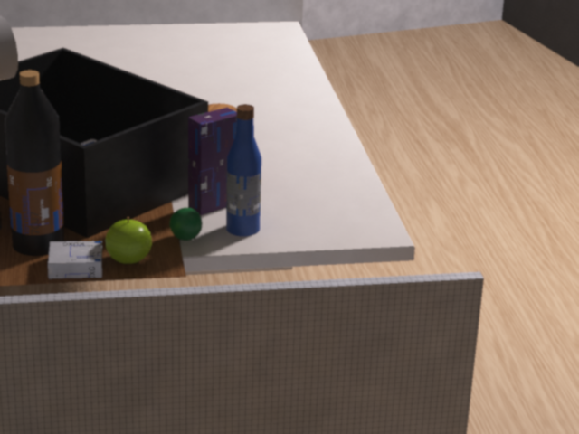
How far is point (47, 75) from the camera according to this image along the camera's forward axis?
274.0 centimetres

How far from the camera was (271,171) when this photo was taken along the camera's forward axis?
105.28 inches

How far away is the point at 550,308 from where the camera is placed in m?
3.656

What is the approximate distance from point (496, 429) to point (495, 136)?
5.612ft

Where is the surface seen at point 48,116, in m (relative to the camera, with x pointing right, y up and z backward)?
(-0.391, 0.163, -2.249)

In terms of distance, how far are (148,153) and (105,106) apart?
0.308 metres

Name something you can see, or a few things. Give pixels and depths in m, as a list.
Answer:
- bottle (243, 177): 2.377 m

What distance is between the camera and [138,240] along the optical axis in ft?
7.510

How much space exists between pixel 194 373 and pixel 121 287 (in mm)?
1657

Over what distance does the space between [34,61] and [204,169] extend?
47.7cm

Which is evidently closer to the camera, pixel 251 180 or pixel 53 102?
pixel 251 180

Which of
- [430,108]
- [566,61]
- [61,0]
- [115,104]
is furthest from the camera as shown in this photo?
[566,61]

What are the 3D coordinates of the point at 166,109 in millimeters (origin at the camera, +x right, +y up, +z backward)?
(-232, 201, -2602)

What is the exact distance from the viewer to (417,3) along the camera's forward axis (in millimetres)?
5593

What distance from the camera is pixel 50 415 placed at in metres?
2.045

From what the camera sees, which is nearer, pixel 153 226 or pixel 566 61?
pixel 153 226

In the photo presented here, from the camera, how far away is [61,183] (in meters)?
2.398

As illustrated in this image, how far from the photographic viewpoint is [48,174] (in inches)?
89.79
